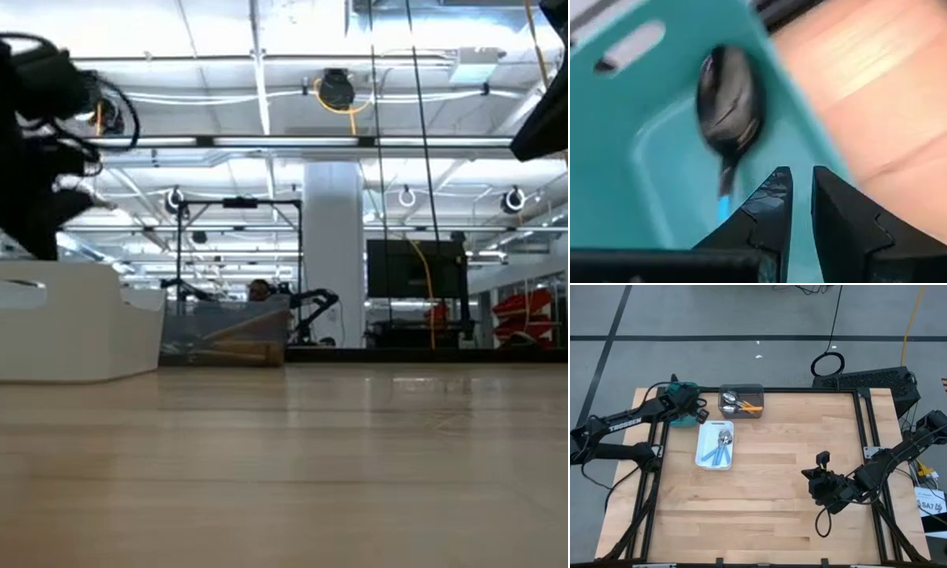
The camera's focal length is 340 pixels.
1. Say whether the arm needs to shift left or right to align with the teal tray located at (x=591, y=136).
Left
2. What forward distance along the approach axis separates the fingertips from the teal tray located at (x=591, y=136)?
10.7 cm
